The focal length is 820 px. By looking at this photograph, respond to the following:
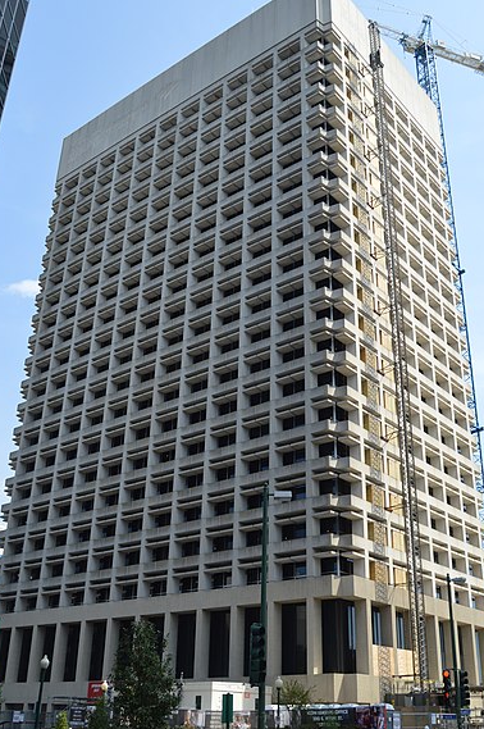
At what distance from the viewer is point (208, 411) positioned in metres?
73.6

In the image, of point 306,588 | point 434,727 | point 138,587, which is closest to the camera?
point 434,727

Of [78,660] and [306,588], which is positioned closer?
[306,588]

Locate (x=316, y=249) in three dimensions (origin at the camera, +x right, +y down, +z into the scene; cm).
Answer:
(665, -1024, 7213)

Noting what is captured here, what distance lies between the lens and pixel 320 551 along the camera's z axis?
6156 cm

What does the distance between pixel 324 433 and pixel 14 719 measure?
99.0 ft

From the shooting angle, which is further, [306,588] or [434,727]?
[306,588]

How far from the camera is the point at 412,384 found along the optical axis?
75.8 metres

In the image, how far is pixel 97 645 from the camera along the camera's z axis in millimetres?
75632

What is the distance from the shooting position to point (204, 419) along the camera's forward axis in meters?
75.3

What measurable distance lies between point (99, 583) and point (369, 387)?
31.2m

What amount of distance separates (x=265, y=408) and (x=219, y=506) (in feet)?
32.0

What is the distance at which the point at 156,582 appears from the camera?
73074 mm

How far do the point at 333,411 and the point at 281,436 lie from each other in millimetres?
4731

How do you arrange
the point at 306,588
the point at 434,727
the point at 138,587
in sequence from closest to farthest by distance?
the point at 434,727 → the point at 306,588 → the point at 138,587

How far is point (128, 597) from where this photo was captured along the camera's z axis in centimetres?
7477

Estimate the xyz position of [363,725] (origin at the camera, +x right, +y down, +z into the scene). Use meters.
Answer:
(7.09, 21.15, 48.04)

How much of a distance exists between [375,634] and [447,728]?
49.7 feet

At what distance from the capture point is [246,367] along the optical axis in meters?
73.3

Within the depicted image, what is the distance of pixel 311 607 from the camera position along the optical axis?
5998 cm

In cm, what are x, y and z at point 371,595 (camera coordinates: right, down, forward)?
(972, 1722, 6110)

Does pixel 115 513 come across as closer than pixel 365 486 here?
No

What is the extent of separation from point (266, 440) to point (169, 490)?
1341 centimetres
